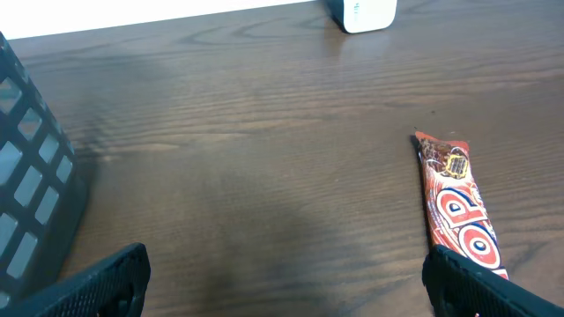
Figure out whether the orange-red snack wrapper lies left or right of the hand.
[A] right [B] left
Answer:
A
The orange-red snack wrapper: still ahead of the fingertips after they advance 7 cm in the direction they face?
[A] Yes [B] No
Answer:
A
